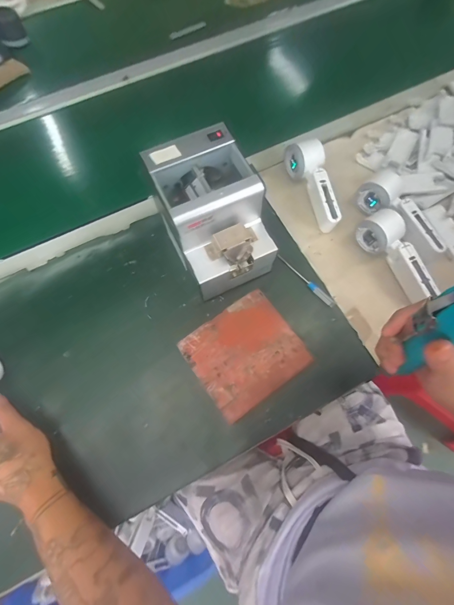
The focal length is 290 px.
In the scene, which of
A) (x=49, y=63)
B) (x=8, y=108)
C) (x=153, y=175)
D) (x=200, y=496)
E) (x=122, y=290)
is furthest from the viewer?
(x=49, y=63)

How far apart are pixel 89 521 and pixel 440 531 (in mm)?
371

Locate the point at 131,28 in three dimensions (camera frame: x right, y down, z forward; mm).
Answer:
(-259, -742, 783)

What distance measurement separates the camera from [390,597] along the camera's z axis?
24.4cm

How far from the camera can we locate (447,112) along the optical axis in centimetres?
55.7

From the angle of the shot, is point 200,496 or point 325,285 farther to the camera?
point 200,496

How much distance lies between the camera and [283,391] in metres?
0.422

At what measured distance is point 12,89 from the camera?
666 mm

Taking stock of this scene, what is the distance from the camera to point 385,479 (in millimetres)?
381

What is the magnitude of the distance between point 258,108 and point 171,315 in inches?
55.27

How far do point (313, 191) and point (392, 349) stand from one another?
0.323m

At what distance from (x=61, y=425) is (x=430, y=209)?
0.669 m

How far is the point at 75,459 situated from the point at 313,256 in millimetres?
468

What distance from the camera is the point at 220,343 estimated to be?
400mm

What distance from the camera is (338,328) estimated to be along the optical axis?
44.9 cm

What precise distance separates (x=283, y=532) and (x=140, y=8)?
1209mm

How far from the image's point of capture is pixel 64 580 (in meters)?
0.297

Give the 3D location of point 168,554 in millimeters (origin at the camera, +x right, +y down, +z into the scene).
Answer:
(-152, 657, 753)

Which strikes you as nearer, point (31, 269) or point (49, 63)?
point (31, 269)

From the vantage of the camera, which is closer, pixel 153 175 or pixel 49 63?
pixel 153 175

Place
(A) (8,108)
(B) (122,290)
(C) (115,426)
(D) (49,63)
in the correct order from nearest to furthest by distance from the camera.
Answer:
1. (C) (115,426)
2. (B) (122,290)
3. (A) (8,108)
4. (D) (49,63)

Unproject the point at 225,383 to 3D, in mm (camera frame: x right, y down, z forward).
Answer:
(-2, 108, 385)

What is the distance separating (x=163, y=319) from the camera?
456 mm
